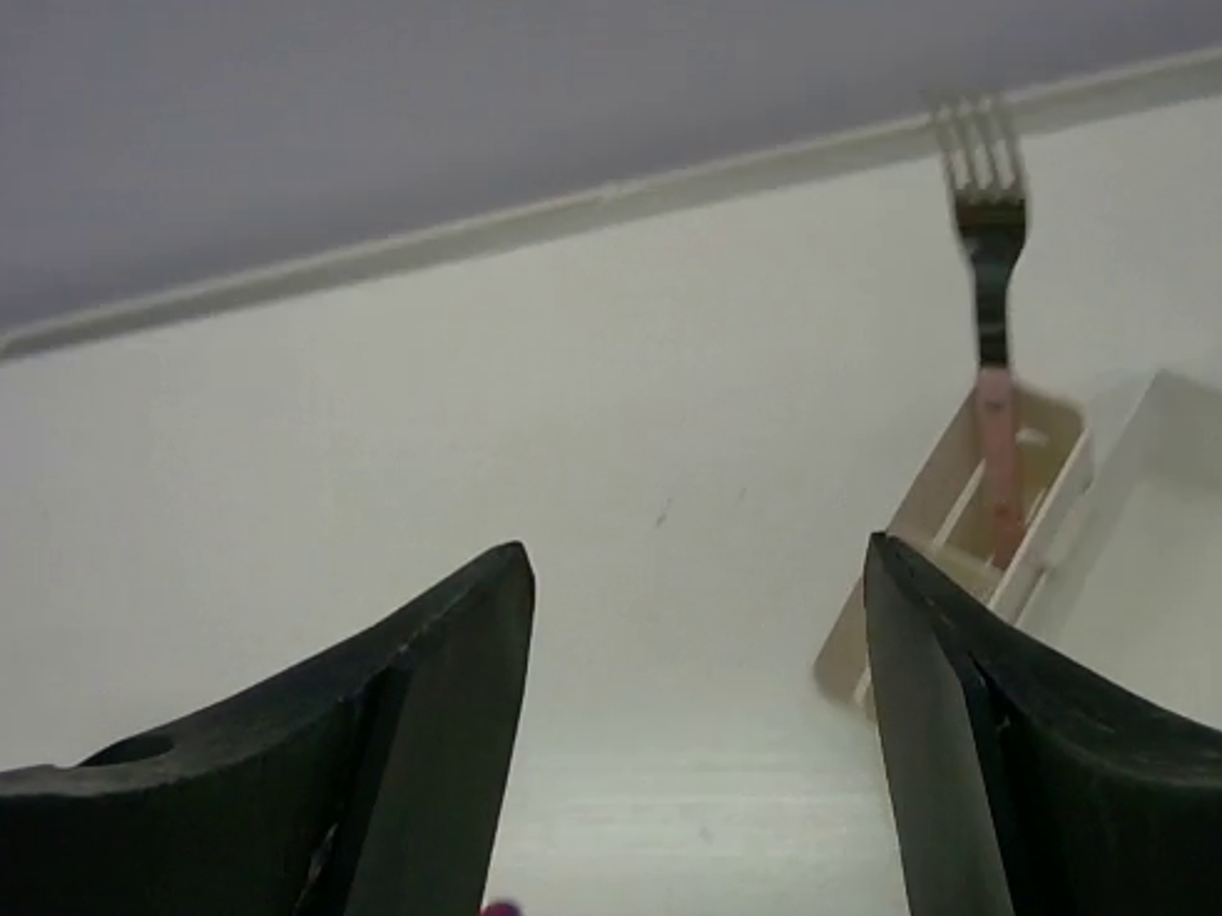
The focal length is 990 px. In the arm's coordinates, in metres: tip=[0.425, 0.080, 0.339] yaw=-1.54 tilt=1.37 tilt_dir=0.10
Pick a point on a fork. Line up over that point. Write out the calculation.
Fork: at (989, 222)
Where the gripper would land: (977, 805)
Offset right in the image ≈ 0.048 m
Offset up in the image ≈ 0.141 m
Image right, in the arm's axes = (cos(yaw), sin(yaw)) = (cos(-1.54), sin(-1.54)) = (0.031, -1.000)
Image up, in the arm's axes = (-sin(yaw), cos(yaw)) = (1.000, 0.031)
Move = offset right * image right + offset up * image up = 0.048 * (0.031, -1.000) + 0.141 * (1.000, 0.031) = (0.142, -0.044) m
Target = tip + move = (0.425, 0.080) + (0.142, -0.044) = (0.567, 0.036) m
Distance to move = sqrt(0.142^2 + (-0.044)^2) = 0.149 m
Lined up before moving (within 0.02 m)? 0.149 >= 0.02, so no
